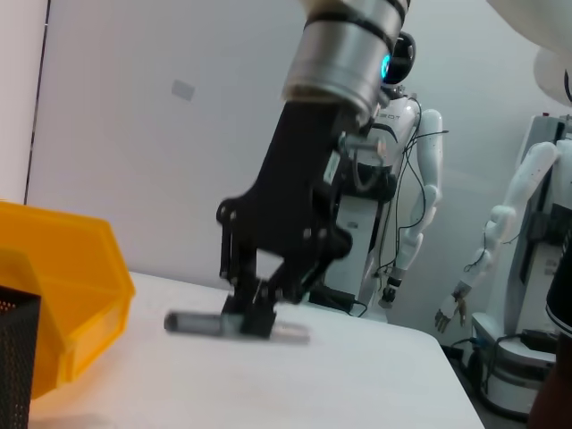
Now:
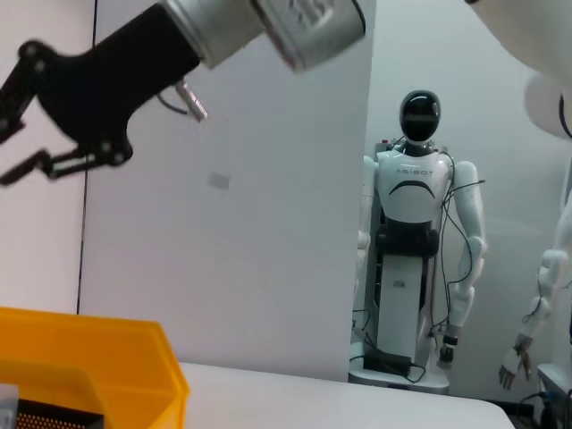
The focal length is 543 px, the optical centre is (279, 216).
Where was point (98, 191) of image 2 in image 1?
[52, 86]
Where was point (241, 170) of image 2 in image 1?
[207, 80]
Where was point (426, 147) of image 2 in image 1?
[397, 91]
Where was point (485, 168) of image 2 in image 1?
[450, 119]
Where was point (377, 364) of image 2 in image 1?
[322, 298]
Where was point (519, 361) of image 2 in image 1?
[456, 307]
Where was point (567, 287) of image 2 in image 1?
[511, 243]
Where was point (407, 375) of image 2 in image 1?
[349, 311]
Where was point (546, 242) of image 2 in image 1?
[497, 198]
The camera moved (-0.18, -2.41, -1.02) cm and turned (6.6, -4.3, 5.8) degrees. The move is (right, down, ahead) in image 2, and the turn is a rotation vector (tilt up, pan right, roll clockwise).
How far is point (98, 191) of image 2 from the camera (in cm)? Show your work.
In image 1: (52, 86)
Lens distortion: small
Corrected for the turn = (52, 86) rotated by (-6.6, 4.3, -5.8) degrees = (94, 174)
Shift in y = 174 - 191 = -17 px
Pixels from centre = 174 - 216 = -42 px
Depth = (focal length · move down - pixels from centre · move ahead) / shift = (543 · (-2.41) - (-42) · (-1.02)) / (-17) = (-1308.63 - 42.84) / (-17) = -1351.47 / (-17) = 79.5 cm
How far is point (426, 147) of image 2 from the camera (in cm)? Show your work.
In image 1: (397, 91)
Lens distortion: small
Corrected for the turn = (397, 91) rotated by (-6.6, 4.3, -5.8) degrees = (427, 140)
Shift in y = 140 - 147 = -7 px, too small to triangulate
Depth by eye ≈ 220.7 cm
